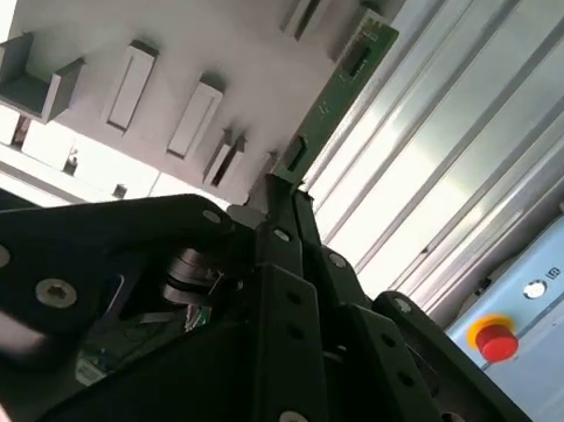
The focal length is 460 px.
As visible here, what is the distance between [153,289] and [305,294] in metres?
0.036

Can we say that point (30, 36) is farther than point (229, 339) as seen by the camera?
Yes

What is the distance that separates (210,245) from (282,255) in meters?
0.018

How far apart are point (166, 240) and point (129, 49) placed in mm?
222

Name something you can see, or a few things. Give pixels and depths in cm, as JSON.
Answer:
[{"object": "grey fixture plate", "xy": [218, 15], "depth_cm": 28.7}, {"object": "red button", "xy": [494, 338], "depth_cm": 36.7}]

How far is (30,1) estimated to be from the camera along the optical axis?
10.80 inches

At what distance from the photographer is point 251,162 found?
0.335 metres

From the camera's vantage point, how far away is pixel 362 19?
277 mm

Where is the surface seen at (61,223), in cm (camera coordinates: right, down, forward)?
(-4.1, 0.2, 8.4)

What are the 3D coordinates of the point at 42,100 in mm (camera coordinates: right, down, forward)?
(-150, -69, 282)

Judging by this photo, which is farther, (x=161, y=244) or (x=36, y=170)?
(x=36, y=170)

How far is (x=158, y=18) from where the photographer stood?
285 millimetres

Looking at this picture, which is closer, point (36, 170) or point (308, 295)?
point (308, 295)

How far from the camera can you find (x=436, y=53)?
1.043 feet

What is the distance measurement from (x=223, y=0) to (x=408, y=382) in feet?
0.855

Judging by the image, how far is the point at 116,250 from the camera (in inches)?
3.41

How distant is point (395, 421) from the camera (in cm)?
7.3

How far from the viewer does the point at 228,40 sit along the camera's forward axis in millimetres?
294
